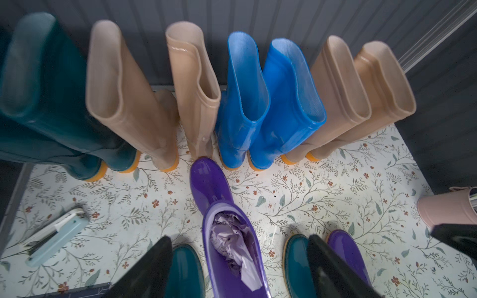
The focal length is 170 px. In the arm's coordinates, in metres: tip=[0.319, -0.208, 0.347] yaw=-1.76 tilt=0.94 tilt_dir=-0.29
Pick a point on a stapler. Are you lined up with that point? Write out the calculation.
Stapler: at (53, 236)
Spot straight below the gripper: (217, 239)
Gap right in the picture ≈ -0.325 m
Gap up in the picture ≈ 0.004 m
Picture right, in the arm's axes = (cos(yaw), sin(yaw)) = (cos(-1.76), sin(-1.76)) = (-0.188, -0.982)
Picture up, in the arm's axes = (-sin(yaw), cos(yaw)) = (0.982, -0.188)
Move = gap right × picture right + gap up × picture up = -0.325 × (-0.188, -0.982) + 0.004 × (0.982, -0.188) = (0.065, 0.318) m
Goal = tip + move = (0.319, -0.208) + (0.065, 0.318) = (0.384, 0.110) m
Distance to move = √(0.065² + 0.318²) = 0.325 m
Lined up (within 0.02 m)? 0.325 ≥ 0.02, so no
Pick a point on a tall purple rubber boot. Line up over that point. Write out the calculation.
Tall purple rubber boot: at (209, 185)
Spot straight below the gripper: (217, 239)
Gap right in the picture ≈ -0.026 m
Gap up in the picture ≈ 0.100 m
Picture right, in the arm's axes = (cos(yaw), sin(yaw)) = (cos(-1.76), sin(-1.76)) = (-0.188, -0.982)
Picture up, in the arm's axes = (-sin(yaw), cos(yaw)) = (0.982, -0.188)
Move = gap right × picture right + gap up × picture up = -0.026 × (-0.188, -0.982) + 0.100 × (0.982, -0.188) = (0.103, 0.007) m
Goal = tip + move = (0.319, -0.208) + (0.103, 0.007) = (0.422, -0.201) m
Distance to move = √(0.103² + 0.007²) = 0.103 m
Lined up to begin with (within 0.02 m)? 0.103 ≥ 0.02, so no
